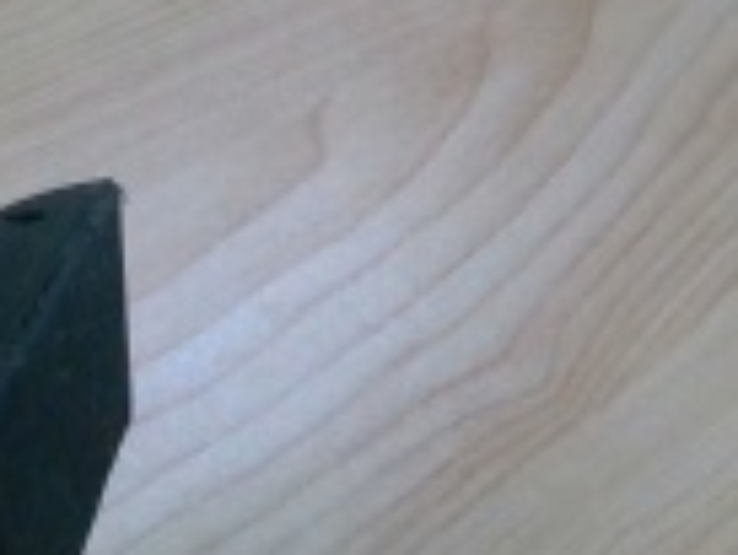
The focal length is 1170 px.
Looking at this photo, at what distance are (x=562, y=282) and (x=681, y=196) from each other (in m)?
0.04

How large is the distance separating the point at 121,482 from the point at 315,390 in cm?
3.8

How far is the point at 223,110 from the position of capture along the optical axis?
0.24m

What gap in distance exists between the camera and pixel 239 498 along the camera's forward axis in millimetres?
192

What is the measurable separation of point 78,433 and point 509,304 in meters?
0.15

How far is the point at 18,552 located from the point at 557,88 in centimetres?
21.0

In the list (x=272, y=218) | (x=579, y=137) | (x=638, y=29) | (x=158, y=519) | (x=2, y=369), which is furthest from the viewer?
(x=638, y=29)

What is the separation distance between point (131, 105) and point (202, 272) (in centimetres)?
4.2

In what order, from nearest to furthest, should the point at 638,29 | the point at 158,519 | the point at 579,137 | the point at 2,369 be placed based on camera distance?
the point at 2,369 < the point at 158,519 < the point at 579,137 < the point at 638,29

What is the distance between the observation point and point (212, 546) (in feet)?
0.61

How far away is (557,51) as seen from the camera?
0.27m

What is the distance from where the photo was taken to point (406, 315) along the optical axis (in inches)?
8.67

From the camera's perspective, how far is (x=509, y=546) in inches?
7.83

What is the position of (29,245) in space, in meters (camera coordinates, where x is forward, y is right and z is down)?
(0.089, -0.026, -0.003)

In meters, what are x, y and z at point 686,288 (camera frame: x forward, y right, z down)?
(0.240, 0.064, 0.002)

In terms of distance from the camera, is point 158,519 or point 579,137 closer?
point 158,519

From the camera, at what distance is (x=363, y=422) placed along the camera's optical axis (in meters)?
0.20

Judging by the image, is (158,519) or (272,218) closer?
(158,519)

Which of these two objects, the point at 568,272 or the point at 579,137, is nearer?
the point at 568,272

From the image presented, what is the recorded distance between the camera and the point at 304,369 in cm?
20.8

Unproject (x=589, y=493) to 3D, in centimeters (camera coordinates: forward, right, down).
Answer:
(20.8, 3.8, 3.7)

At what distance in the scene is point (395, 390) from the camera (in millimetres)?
211
